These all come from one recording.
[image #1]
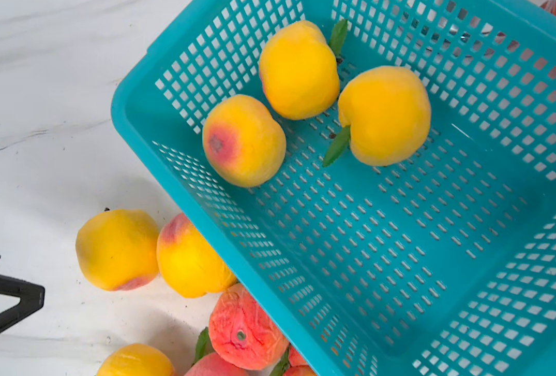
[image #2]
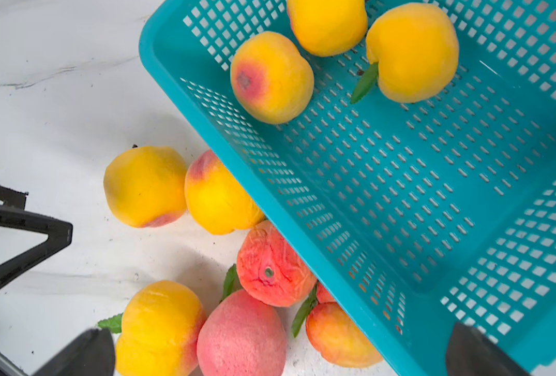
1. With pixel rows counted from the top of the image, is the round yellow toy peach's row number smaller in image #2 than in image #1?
yes
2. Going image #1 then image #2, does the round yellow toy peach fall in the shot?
no
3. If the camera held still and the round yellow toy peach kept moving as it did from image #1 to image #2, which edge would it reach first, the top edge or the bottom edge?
the top edge
